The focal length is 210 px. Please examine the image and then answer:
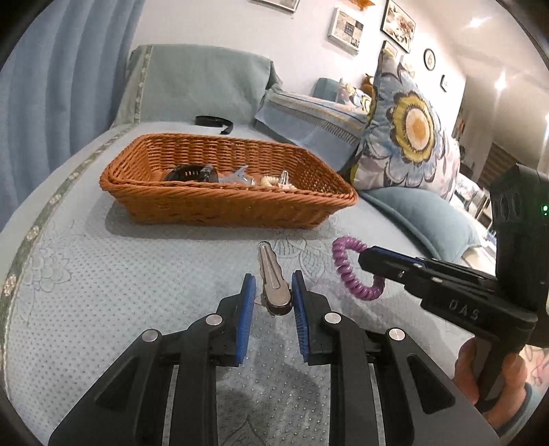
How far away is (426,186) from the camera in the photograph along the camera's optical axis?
0.480m

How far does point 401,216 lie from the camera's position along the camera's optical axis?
40.5cm

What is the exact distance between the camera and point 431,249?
33.5 cm

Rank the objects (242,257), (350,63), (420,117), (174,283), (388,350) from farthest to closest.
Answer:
(350,63) → (420,117) → (242,257) → (174,283) → (388,350)

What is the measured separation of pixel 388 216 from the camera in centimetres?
43.5

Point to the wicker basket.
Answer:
(219,202)

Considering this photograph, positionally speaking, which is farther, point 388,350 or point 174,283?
point 174,283

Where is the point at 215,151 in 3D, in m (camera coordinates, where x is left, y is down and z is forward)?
(0.096, -0.124, 0.322)

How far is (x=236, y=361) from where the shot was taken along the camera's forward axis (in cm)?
6.2

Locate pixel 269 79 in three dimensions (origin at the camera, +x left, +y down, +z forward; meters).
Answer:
(0.025, -0.868, 1.025)

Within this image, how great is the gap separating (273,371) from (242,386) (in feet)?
0.080

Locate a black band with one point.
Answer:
(213,122)

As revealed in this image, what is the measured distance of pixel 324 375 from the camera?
12.2cm

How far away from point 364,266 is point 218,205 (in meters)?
0.144

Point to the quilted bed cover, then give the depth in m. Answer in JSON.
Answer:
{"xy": [102, 274], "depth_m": 0.137}

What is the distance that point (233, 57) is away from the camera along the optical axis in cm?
84.7

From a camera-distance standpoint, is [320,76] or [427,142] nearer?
[427,142]

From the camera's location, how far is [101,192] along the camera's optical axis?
0.752 ft

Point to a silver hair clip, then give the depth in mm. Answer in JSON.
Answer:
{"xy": [270, 274], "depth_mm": 121}

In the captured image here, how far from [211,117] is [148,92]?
0.378 m

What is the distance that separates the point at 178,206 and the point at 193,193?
3.3cm
